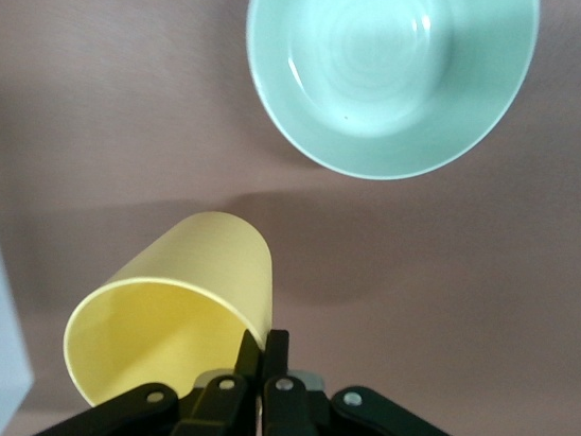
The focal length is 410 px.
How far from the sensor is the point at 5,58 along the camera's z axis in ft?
0.702

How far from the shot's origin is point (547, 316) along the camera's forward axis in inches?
10.64

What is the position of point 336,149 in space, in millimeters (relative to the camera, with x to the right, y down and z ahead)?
(23, -34, 204)

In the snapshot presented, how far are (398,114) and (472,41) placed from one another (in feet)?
0.159

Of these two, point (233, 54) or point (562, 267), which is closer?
point (233, 54)

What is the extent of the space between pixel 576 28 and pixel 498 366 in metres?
0.216

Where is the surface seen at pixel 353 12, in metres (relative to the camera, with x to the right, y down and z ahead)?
(0.032, -0.103, 0.204)

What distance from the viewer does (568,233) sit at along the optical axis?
0.249 m

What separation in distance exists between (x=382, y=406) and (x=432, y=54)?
17.6 centimetres

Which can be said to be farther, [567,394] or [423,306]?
[567,394]

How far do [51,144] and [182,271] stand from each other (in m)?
0.144

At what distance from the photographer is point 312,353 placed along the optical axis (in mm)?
282

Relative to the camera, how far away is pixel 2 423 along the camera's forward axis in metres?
0.260

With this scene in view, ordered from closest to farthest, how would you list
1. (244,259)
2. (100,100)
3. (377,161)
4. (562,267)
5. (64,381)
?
(244,259)
(377,161)
(100,100)
(562,267)
(64,381)

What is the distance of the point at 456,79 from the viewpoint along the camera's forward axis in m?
0.206

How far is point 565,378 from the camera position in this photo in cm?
28.9

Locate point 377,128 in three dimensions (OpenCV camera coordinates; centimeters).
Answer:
(4.8, -4.9, 22.3)

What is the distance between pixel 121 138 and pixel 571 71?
9.72 inches

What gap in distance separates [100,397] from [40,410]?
0.198 m

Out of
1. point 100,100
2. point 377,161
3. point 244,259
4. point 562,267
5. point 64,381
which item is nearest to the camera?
point 244,259

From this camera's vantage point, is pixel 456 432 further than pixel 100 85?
Yes

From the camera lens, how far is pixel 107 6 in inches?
8.05

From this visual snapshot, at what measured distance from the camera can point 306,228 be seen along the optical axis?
24.9cm
